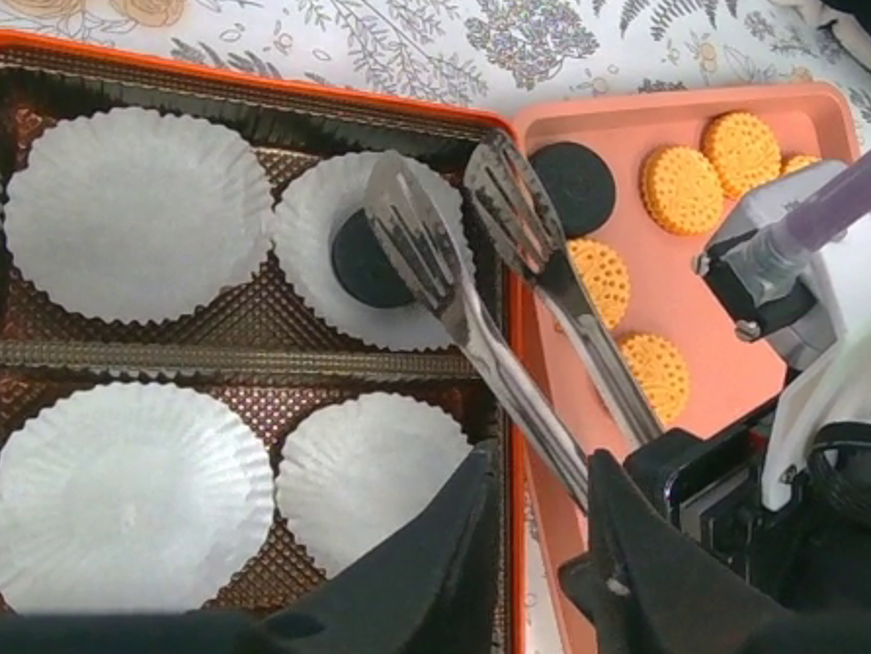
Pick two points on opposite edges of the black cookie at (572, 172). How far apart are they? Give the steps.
Real size ≈ 4.3 cm
Edges: (559, 144), (598, 224)
Size in the image = √((598 − 559)² + (224 − 144)²) = 89 px
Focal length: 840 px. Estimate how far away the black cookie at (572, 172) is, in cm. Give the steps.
Distance = focal length × real size / size in the image = 840 × 4.3 / 89 = 40.6 cm
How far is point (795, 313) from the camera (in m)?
0.187
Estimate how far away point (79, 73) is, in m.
0.295
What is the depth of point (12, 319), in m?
0.301
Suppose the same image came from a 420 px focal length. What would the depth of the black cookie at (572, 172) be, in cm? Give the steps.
Distance = focal length × real size / size in the image = 420 × 4.3 / 89 = 20.3 cm
